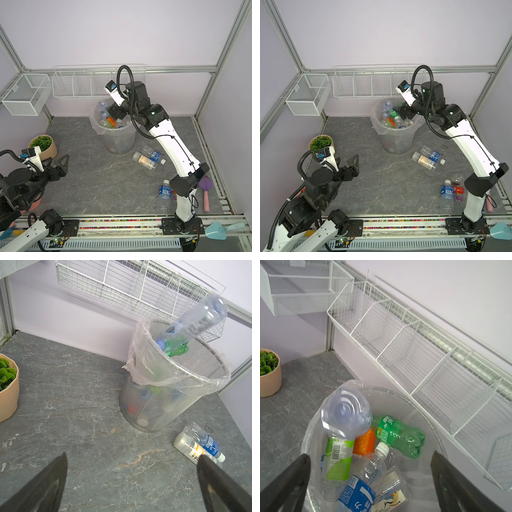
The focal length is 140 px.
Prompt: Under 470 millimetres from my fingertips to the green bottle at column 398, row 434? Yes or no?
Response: yes

